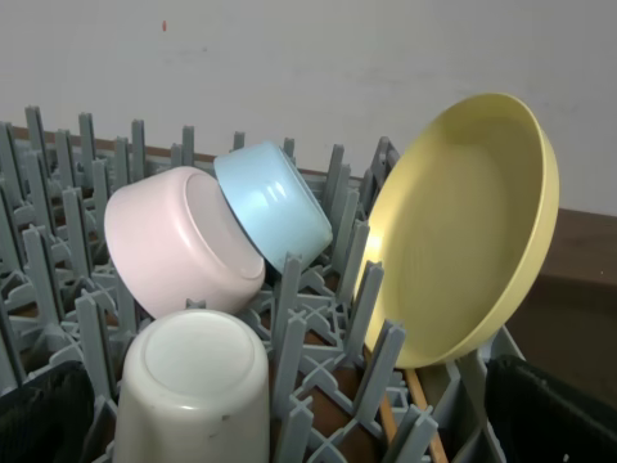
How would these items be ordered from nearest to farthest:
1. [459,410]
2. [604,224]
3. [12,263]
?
[459,410], [12,263], [604,224]

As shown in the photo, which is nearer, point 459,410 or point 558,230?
point 459,410

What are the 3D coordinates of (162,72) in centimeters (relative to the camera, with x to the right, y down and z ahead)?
(-19.9, -21.6, 55.6)

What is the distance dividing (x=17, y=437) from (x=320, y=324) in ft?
0.880

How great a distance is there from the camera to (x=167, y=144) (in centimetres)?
60.7

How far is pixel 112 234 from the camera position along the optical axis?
240 millimetres

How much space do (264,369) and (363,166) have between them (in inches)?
19.21

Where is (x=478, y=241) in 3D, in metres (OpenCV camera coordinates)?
(0.103, 0.006, 0.259)

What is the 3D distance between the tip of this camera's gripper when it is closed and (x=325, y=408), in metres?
0.198

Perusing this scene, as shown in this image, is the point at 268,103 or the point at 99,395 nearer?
the point at 99,395

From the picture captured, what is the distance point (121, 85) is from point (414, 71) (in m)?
0.399

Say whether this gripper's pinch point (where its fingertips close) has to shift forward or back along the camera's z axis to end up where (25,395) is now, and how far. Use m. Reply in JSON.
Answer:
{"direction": "back", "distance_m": 0.024}

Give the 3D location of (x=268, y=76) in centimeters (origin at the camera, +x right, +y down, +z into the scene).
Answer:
(-5.5, -20.8, 55.9)

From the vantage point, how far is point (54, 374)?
79 mm

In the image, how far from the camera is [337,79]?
0.561 metres

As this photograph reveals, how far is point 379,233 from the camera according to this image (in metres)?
0.364

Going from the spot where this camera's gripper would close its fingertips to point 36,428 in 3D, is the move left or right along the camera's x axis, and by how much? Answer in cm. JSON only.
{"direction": "left", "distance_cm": 4.3}

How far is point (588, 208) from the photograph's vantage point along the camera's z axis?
659 millimetres

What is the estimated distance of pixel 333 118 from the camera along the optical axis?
589 millimetres

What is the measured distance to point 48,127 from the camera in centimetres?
59.4

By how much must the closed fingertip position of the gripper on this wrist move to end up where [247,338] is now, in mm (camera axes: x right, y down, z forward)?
(-20, 13, 84)

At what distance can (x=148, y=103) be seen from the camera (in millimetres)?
577

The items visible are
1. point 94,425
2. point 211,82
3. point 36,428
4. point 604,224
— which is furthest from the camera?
point 604,224

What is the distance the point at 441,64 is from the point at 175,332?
20.16 inches

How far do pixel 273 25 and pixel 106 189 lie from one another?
1.029 ft

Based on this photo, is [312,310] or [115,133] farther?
[115,133]

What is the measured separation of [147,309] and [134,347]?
0.260 feet
